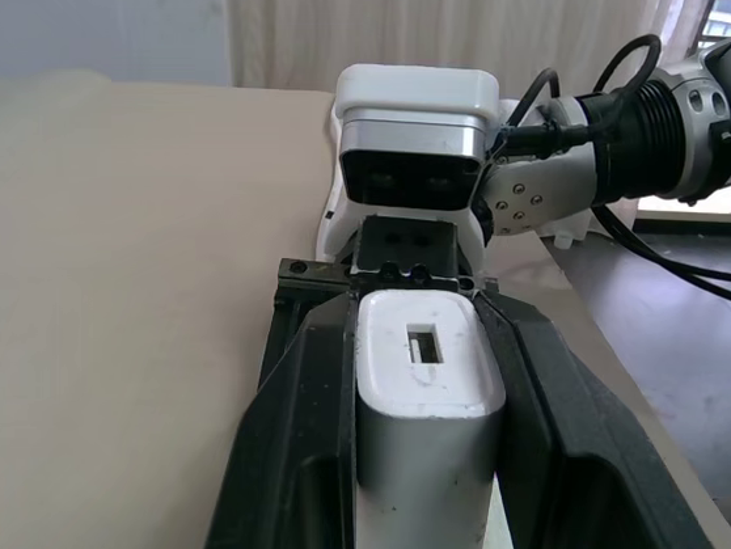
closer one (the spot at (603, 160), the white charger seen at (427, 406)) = white charger seen at (427, 406)
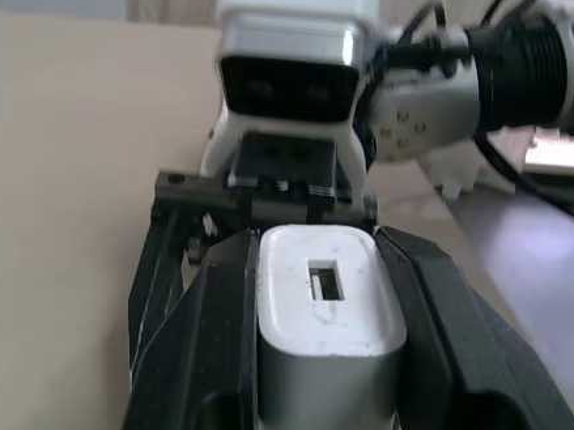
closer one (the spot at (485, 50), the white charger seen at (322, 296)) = white charger seen at (322, 296)
